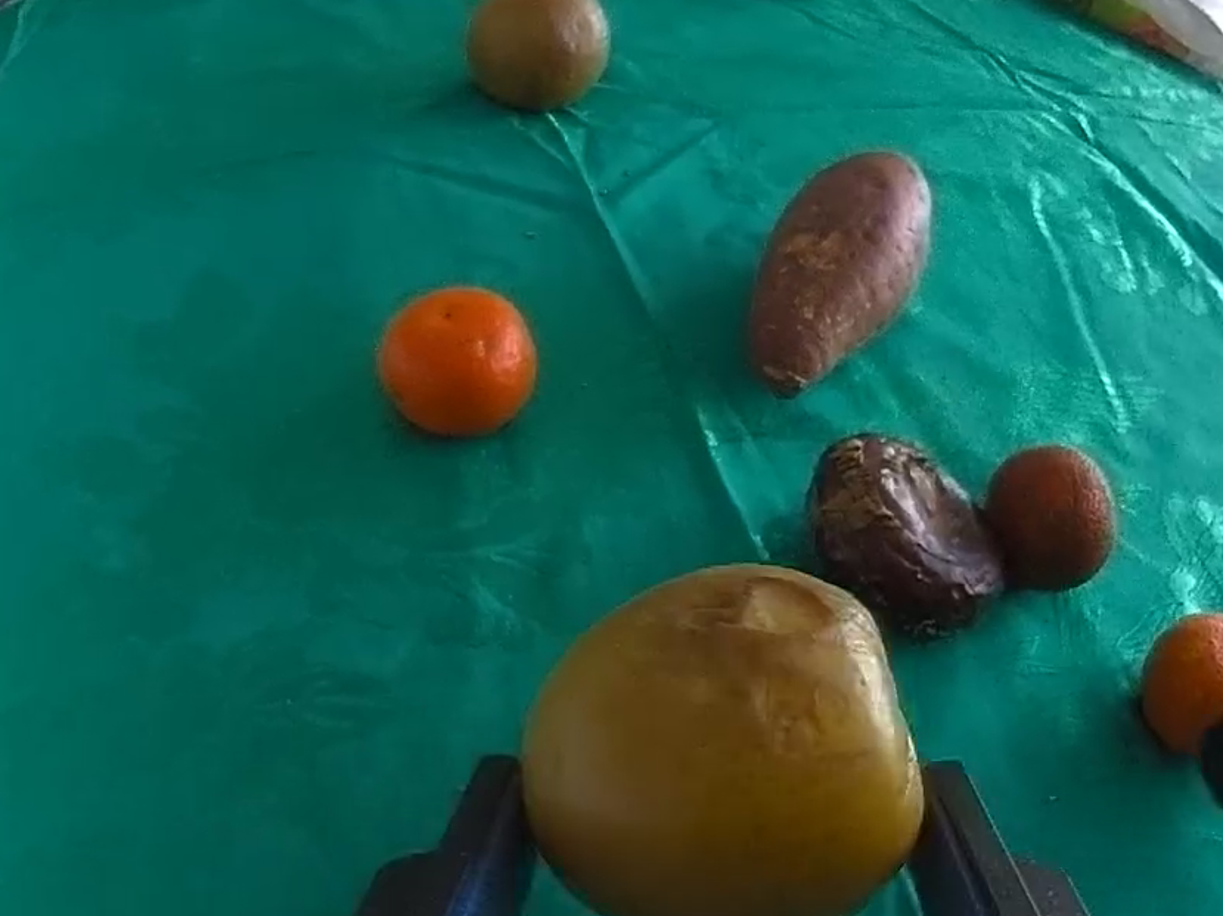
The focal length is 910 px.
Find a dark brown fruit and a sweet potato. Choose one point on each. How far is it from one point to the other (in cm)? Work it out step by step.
Dark brown fruit: at (896, 531), depth: about 16.7 cm
Sweet potato: at (840, 272), depth: about 20.5 cm
Gap across the image: about 6.2 cm
Depth gap = 20.5 - 16.7 = 3.8 cm
Distance = sqrt(gap across the image^2 + depth gap^2) = sqrt(6.2^2 + 3.8^2) = 7.3 cm
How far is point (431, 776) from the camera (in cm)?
14.9
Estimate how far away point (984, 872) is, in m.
0.09
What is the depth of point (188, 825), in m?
0.13
